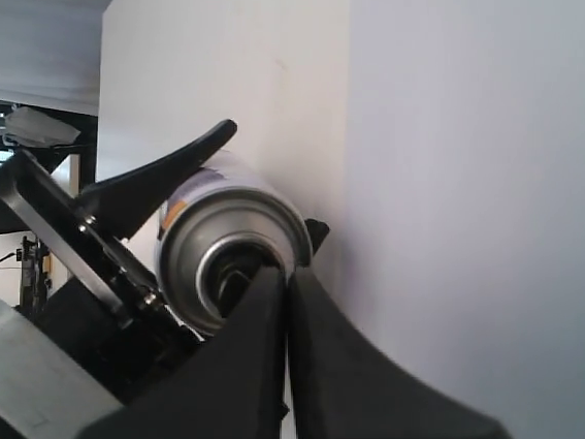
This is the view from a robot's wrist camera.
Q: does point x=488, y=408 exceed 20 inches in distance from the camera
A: No.
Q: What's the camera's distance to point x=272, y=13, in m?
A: 0.322 meters.
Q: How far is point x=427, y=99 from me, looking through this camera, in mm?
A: 216 millimeters.
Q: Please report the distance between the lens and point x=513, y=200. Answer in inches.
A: 7.3 inches.
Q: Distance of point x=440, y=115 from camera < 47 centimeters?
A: Yes.
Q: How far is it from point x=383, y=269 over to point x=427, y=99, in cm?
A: 8.0 centimeters.
